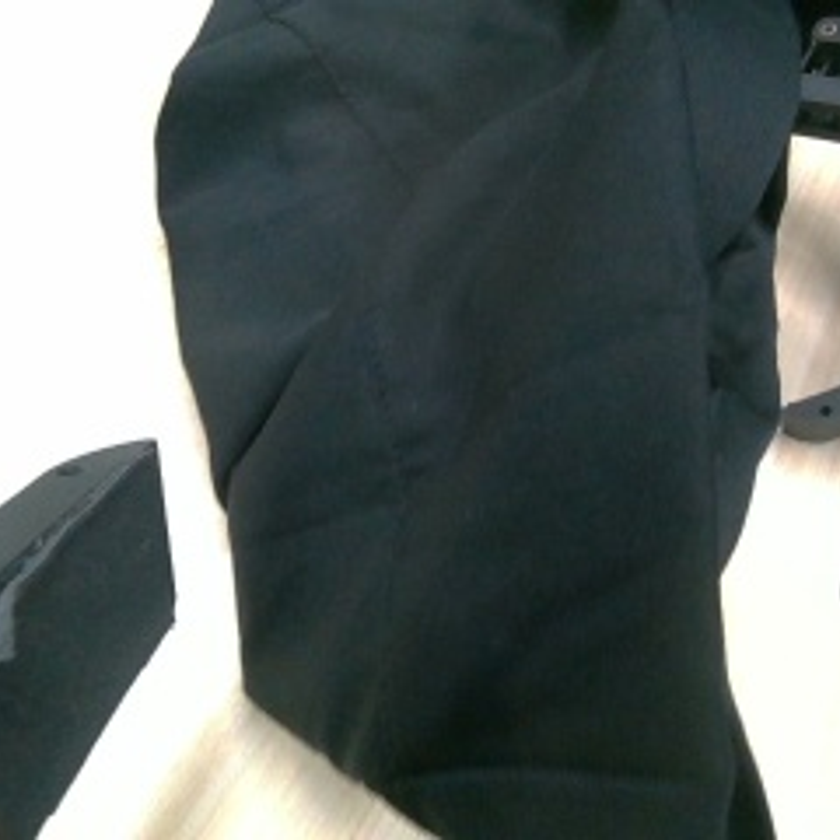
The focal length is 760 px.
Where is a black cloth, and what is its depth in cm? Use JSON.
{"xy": [481, 404], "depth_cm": 12.3}
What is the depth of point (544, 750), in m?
0.099
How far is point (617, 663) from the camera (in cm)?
9.5
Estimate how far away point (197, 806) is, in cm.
14.4
